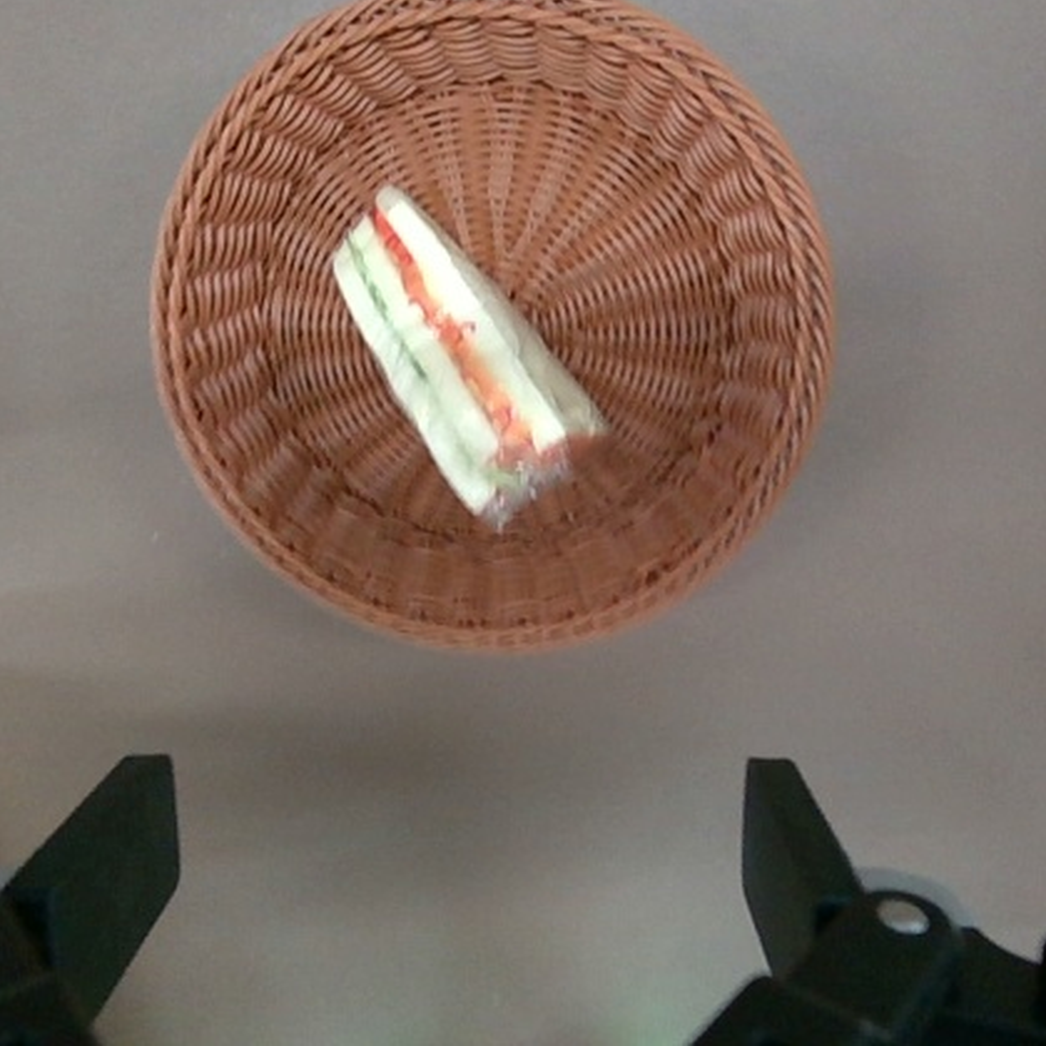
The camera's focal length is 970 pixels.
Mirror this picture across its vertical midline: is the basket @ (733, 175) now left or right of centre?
left
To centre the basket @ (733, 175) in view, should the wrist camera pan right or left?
right
